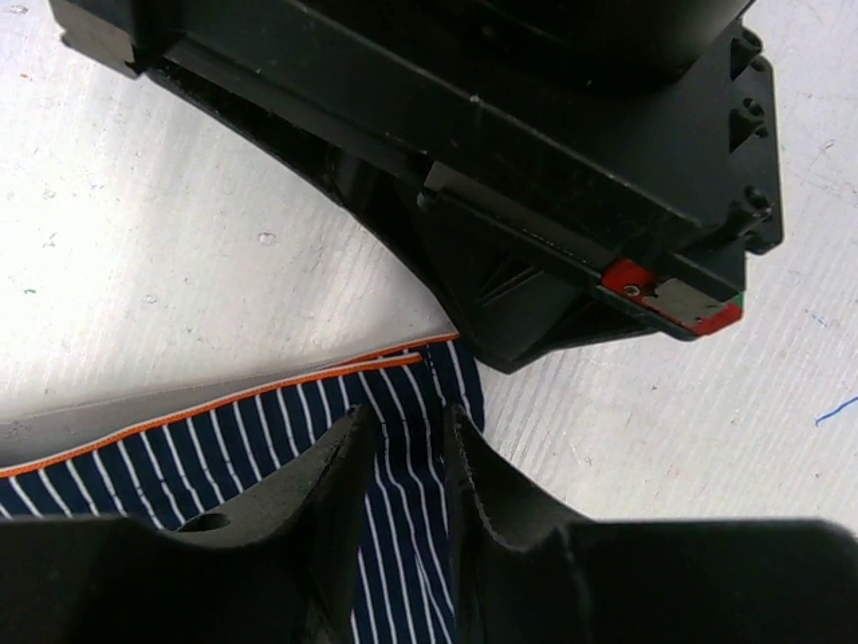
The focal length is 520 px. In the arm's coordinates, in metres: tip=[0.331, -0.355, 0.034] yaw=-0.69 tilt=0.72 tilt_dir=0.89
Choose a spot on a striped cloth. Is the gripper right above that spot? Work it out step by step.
Striped cloth: at (165, 470)
Spot straight below the gripper: (410, 400)
Offset right in the image ≈ -0.075 m
Offset up in the image ≈ -0.022 m
Image right, in the arm's axes = (cos(yaw), sin(yaw)) = (cos(-0.69), sin(-0.69)) = (0.771, -0.637)
Image up, in the arm's axes = (-sin(yaw), cos(yaw)) = (0.637, 0.771)
Move = offset right · image right + offset up · image up = -0.075 · (0.771, -0.637) + (-0.022) · (0.637, 0.771) = (-0.072, 0.031) m
Goal = tip + move = (0.331, -0.355) + (-0.072, 0.031) = (0.259, -0.324) m
Distance to move = √((-0.072)² + 0.031²) = 0.078 m
Lined up (within 0.02 m)? 0.078 ≥ 0.02, so no
